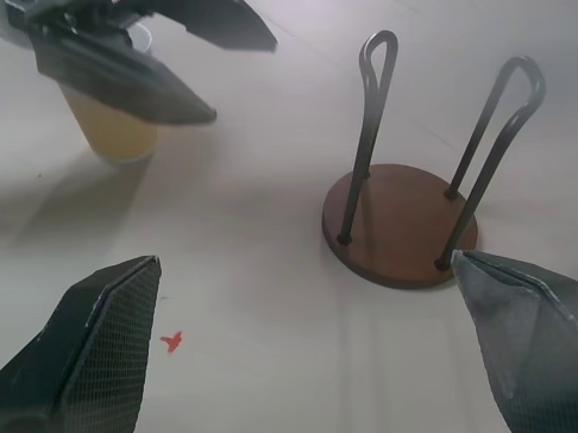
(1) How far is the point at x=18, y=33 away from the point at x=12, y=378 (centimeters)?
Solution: Roughly 19.3cm.
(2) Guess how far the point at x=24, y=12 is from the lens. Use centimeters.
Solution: About 18.1cm from the camera.
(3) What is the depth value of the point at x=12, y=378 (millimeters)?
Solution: About 59mm.
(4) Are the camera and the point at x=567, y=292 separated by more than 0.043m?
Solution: yes
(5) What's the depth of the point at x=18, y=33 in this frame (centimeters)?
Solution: Looks like 20.0cm.
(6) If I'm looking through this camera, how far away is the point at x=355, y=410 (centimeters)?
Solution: 24.6cm from the camera.
